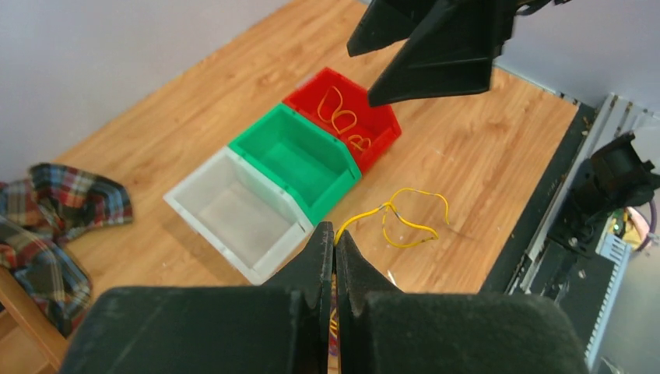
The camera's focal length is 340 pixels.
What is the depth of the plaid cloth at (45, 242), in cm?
45.5
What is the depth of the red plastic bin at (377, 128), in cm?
61.1
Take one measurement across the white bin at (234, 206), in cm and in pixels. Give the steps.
True span ≈ 11.9 cm
Opposite edges: (210, 243), (269, 180)
Span in the image = √((269 − 210)² + (243 − 180)²) = 86 px
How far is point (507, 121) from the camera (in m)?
0.670
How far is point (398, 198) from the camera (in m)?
0.574
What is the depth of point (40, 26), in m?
0.477
